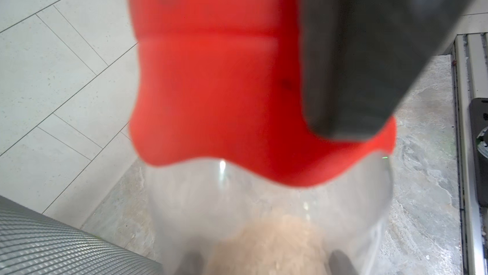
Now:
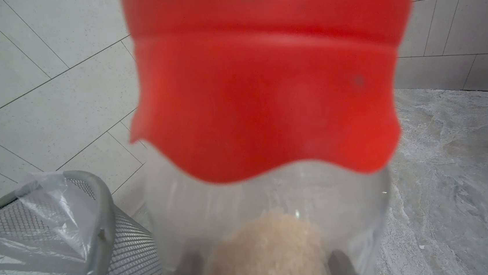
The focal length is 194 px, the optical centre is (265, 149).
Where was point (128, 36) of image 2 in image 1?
[44, 9]
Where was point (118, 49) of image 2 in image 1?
[34, 25]
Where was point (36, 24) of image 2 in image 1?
out of view
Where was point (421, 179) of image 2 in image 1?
hidden
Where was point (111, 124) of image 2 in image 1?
[41, 117]
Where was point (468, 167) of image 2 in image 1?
[414, 127]
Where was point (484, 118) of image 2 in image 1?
[427, 81]
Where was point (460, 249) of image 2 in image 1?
[407, 202]
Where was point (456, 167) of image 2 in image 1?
[404, 128]
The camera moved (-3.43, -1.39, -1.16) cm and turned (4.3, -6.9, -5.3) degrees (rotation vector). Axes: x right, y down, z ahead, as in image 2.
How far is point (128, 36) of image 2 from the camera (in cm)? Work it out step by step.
In image 1: (44, 9)
Lens distortion: small, but non-square pixels can throw off triangulation
Depth by eye ≈ 46.9 cm
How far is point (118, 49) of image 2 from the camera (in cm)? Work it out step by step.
In image 1: (34, 25)
Lens distortion: small, but non-square pixels can throw off triangulation
Depth by eye ≈ 46.1 cm
